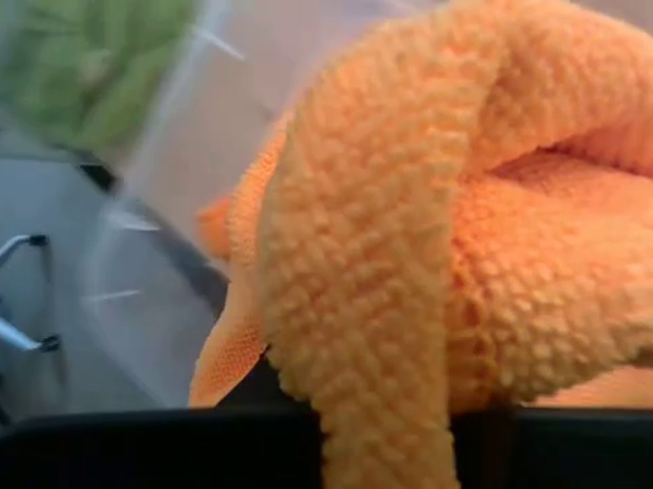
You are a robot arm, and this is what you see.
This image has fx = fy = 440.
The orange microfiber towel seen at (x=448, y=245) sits 2.1 inches from the gripper's fingertips.
